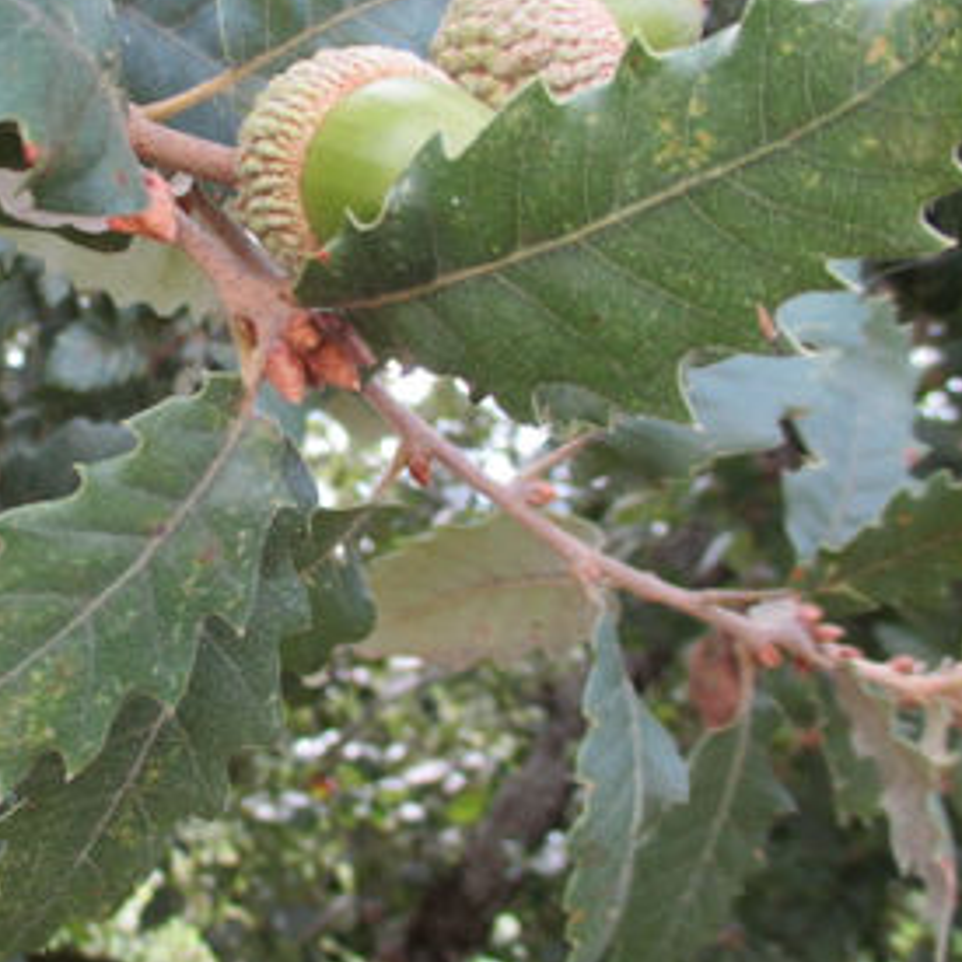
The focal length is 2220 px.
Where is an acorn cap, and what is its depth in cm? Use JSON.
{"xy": [292, 138], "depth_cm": 20.7}
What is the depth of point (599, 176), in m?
0.183
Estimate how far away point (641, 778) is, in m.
0.261
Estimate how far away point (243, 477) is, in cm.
20.1
